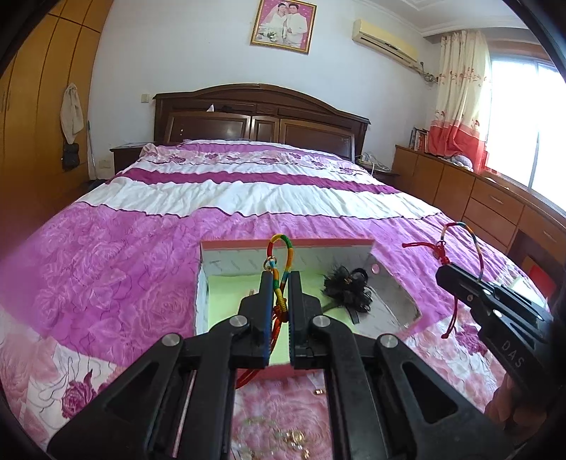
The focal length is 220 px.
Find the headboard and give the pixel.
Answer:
[262, 116]

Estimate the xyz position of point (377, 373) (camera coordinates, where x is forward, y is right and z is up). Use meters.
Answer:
(0.057, 0.034, -0.051)

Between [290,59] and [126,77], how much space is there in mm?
1576

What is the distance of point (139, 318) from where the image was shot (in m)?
0.222

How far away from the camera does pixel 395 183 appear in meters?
2.100

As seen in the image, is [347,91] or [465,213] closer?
[465,213]

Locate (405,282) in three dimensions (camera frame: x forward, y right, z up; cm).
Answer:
(35.6, 24.1, -10.7)

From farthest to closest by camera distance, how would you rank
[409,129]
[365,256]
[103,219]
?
[409,129] > [103,219] > [365,256]

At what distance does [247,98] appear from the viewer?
5.436 ft

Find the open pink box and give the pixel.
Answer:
[283,243]

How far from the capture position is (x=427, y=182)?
1665 millimetres

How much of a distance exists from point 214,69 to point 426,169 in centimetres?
214.9

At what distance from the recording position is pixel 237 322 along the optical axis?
7.6 centimetres

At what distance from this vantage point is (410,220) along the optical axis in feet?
2.230

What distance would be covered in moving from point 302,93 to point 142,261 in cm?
193.0

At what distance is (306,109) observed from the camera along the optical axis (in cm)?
178.3

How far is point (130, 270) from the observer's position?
0.906ft

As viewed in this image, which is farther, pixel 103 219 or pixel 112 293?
pixel 103 219

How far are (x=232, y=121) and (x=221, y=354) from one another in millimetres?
1899
